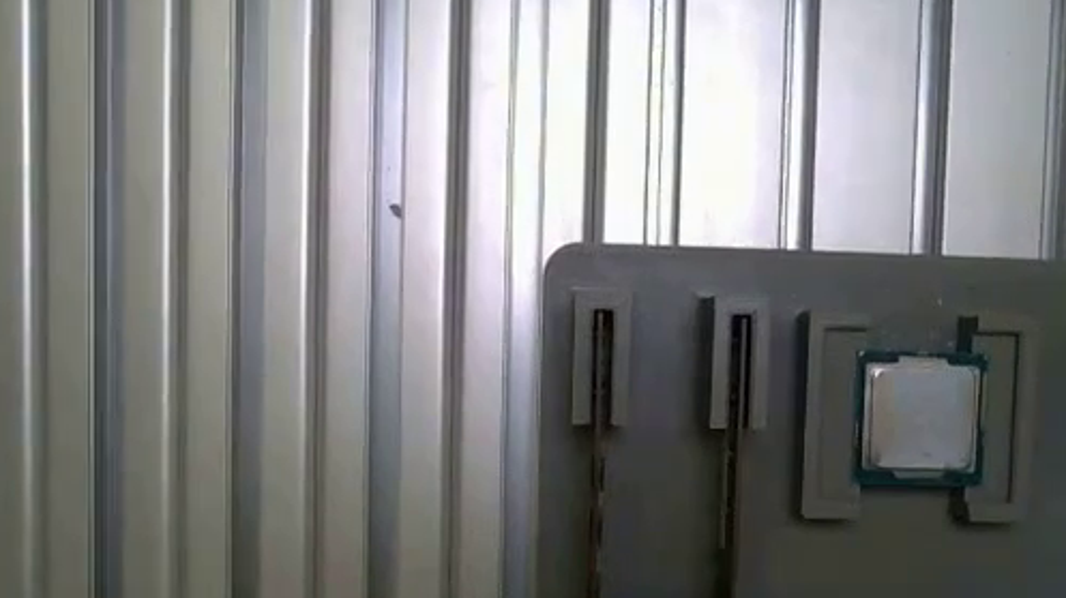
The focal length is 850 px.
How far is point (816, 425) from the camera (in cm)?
23.2
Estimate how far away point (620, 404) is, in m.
0.230
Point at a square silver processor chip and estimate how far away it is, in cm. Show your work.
Position in the image: (921, 399)
Edge pixels: (918, 477), (922, 357)
Size in pixels = √((922 - 918)² + (477 - 357)²) = 120 px
True size ≈ 3.3 cm
Distance from the camera = focal length × true size / size in pixels = 850 × 3.3 / 120 = 23.4 cm
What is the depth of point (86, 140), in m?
0.239
